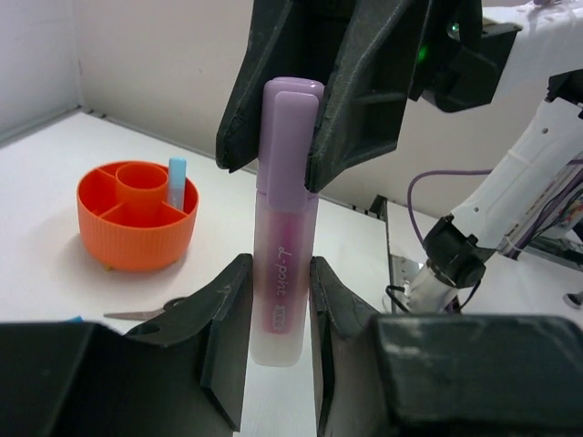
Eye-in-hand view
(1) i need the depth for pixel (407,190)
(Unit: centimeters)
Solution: ~75.7 cm
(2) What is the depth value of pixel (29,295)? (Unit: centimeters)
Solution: ~40.7 cm
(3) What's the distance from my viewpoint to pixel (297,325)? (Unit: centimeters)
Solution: ~15.1 cm
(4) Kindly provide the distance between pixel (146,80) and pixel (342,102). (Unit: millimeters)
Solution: ~795 mm
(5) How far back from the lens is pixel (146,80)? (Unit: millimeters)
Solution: ~772 mm
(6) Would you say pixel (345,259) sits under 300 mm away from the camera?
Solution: No
